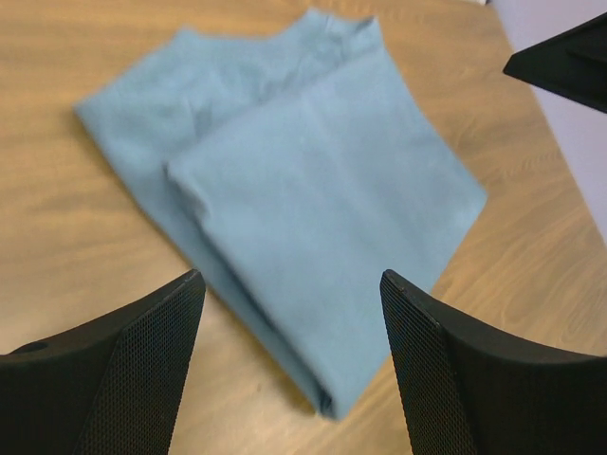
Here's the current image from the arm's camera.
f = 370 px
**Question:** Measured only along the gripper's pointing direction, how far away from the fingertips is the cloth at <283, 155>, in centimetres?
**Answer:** 11.5 cm

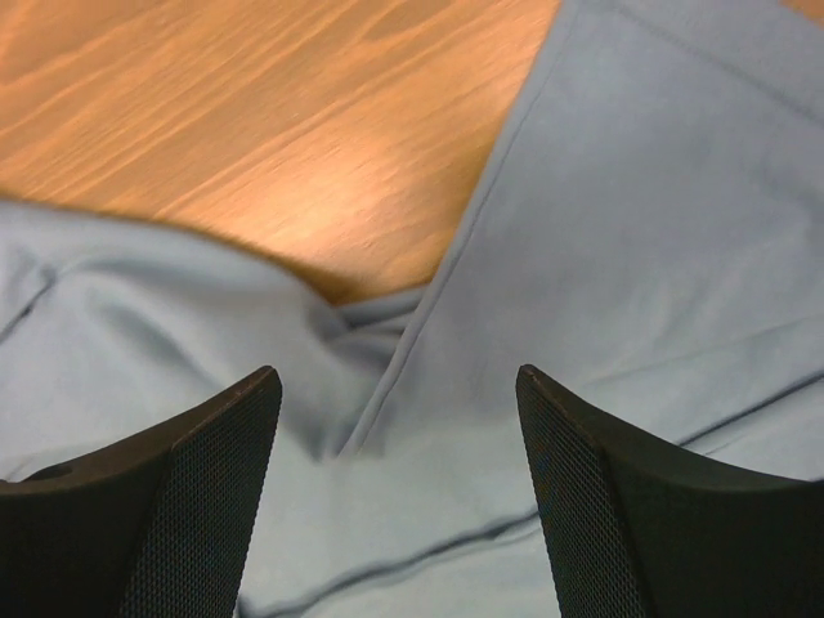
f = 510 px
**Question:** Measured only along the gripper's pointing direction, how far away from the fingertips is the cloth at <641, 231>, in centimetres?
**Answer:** 6.7 cm

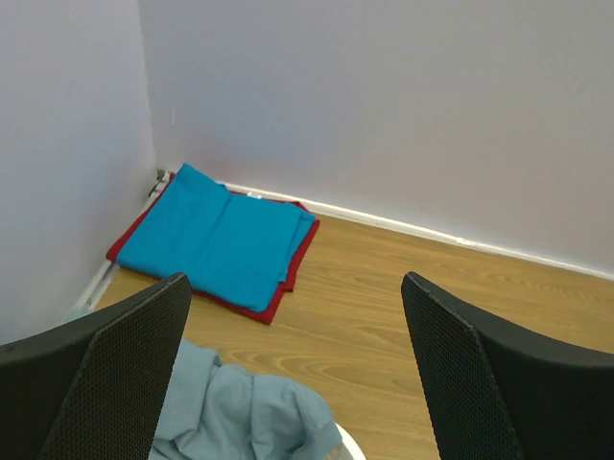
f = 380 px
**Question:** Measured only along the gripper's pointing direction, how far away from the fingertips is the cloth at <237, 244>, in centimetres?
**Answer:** 27.8 cm

